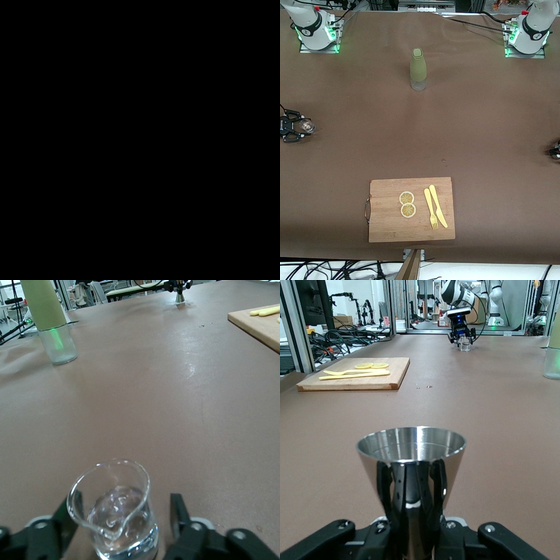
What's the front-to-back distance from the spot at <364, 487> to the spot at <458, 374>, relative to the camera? Approximately 42.4 centimeters
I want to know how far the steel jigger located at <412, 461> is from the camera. Approximately 8.7 centimeters
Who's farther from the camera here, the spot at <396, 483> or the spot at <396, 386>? The spot at <396, 386>
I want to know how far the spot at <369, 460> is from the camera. Approximately 9.6 centimeters
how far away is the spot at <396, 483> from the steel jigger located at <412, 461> Approximately 1.1 centimeters
